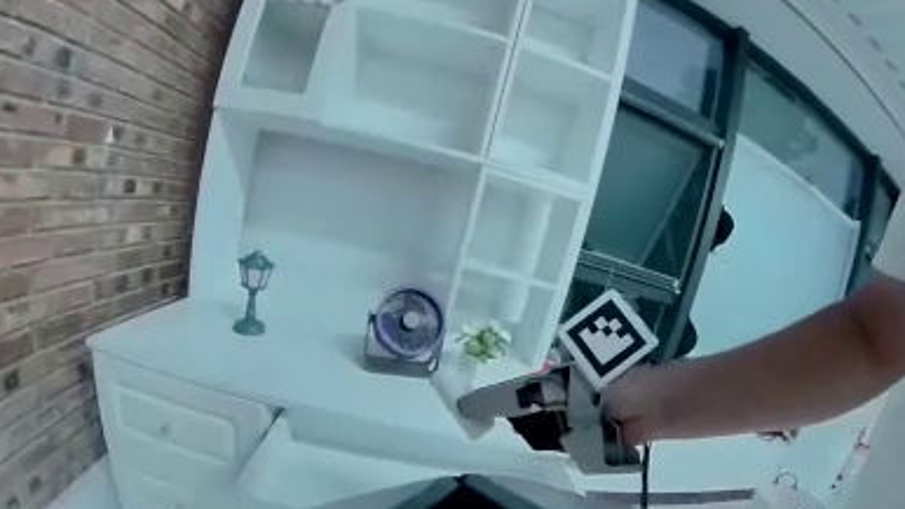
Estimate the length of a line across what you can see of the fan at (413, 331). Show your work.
Actual span ~ 15.7 cm
Endpoints: (369, 326), (442, 335)
Apparent span = sqrt((442 - 369)**2 + (335 - 326)**2) = 74 px
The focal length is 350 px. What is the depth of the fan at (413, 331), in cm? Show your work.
Depth = focal length * actual span / apparent span = 350 * 15.7 / 74 = 74.3 cm
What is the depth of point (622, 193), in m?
1.563
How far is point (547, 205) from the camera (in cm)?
110.0
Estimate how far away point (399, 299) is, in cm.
74.3
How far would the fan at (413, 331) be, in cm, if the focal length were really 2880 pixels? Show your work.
Depth = focal length * actual span / apparent span = 2880 * 15.7 / 74 = 611.0 cm
